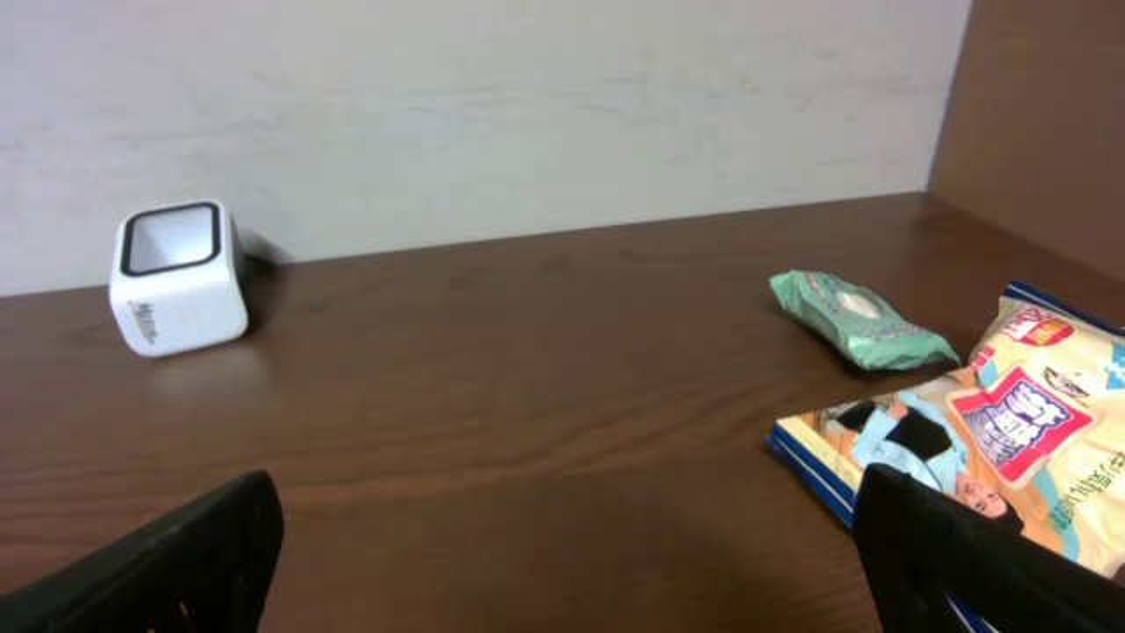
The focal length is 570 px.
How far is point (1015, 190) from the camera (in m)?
0.55
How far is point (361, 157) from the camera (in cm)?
55.1
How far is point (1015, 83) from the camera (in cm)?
53.7
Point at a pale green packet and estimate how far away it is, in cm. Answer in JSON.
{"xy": [885, 343], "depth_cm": 36.7}
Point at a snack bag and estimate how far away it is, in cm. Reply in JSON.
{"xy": [1002, 433], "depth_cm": 29.1}
